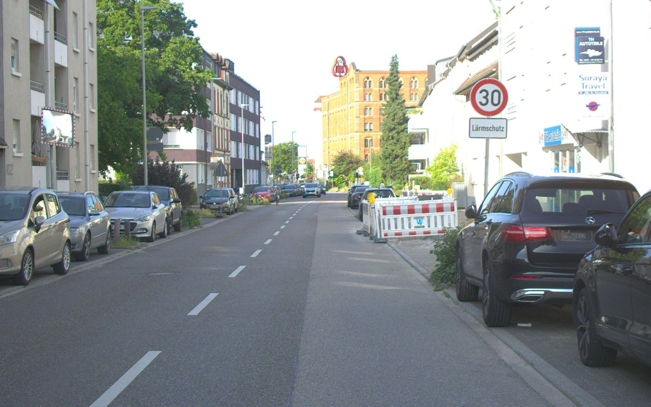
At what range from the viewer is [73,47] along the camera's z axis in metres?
47.7

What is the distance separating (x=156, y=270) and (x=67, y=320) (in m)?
7.57

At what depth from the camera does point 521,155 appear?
48.6 m

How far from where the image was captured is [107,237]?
2591cm

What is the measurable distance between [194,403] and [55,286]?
10517mm

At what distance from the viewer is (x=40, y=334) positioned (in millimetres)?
12235

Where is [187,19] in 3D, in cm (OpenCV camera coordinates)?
(-926, -1224, 7827)

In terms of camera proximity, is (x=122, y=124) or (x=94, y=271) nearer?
(x=94, y=271)

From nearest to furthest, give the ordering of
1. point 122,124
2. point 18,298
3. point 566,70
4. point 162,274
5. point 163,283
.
point 18,298 < point 163,283 < point 162,274 < point 566,70 < point 122,124

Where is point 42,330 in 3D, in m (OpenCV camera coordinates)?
(-3.06, 1.36, 12.61)

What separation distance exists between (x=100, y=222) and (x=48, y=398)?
54.7 ft

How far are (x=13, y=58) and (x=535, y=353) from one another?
3147 cm

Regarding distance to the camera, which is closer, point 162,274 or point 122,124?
point 162,274

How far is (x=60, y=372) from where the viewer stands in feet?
31.3

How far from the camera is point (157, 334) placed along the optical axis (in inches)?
467

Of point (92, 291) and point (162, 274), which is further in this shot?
point (162, 274)

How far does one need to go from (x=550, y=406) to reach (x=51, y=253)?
12798 millimetres

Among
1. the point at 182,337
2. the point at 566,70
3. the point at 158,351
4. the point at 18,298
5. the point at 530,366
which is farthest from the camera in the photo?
the point at 566,70

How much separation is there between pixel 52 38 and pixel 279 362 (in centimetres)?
3624

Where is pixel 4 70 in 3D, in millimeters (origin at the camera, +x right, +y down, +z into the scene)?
(-10648, -4379, 38729)

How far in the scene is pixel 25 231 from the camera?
18470 millimetres

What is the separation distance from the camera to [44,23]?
42.8 metres

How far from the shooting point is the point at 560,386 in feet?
29.3
